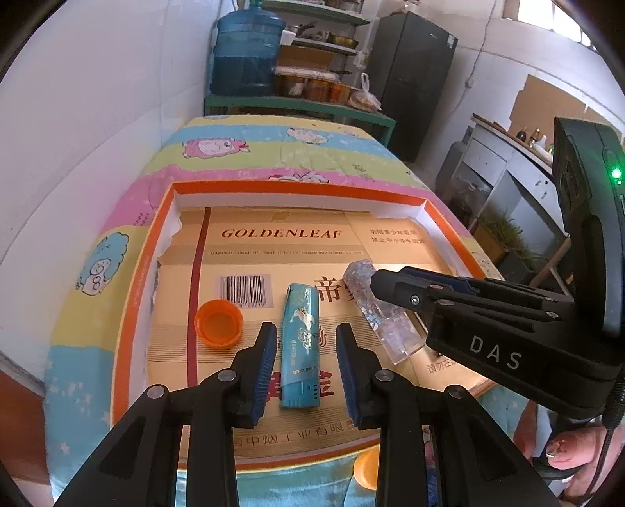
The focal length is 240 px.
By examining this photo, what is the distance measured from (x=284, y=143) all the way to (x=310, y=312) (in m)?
0.36

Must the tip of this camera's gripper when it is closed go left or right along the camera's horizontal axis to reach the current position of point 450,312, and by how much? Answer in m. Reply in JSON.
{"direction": "right", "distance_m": 0.052}

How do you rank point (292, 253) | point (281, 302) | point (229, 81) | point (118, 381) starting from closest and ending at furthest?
1. point (118, 381)
2. point (281, 302)
3. point (292, 253)
4. point (229, 81)

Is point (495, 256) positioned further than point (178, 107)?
Yes

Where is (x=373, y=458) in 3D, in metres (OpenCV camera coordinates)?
(0.036, 0.107, 0.099)

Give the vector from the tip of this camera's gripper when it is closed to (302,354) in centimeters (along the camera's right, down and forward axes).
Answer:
(-0.3, 1.6, 0.4)

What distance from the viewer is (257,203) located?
0.24 metres

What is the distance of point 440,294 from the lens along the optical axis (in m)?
0.10

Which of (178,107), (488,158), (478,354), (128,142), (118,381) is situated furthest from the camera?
(488,158)

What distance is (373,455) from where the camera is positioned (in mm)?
101

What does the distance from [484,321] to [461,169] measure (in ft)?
5.25

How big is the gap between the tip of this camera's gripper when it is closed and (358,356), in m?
0.04

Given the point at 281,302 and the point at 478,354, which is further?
the point at 281,302

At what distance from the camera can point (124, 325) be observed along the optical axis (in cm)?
10.3

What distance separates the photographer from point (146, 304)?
13.6 cm

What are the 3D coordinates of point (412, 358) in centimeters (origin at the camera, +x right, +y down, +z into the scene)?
(7.8, 6.8, 15.9)

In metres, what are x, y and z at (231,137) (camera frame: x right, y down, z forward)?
(-0.146, -0.246, 0.394)

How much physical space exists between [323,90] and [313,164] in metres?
0.76

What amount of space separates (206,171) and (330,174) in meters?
0.18

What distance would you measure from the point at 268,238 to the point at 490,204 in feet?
4.59

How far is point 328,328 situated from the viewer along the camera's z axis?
0.16m

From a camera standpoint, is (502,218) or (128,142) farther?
(502,218)

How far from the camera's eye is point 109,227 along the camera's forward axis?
190 millimetres

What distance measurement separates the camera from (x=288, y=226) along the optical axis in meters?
0.23

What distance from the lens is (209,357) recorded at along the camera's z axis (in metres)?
0.13

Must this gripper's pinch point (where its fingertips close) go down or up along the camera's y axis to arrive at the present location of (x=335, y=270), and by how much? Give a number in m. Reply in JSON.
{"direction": "up", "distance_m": 0.032}

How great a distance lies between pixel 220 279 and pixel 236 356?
8.9cm
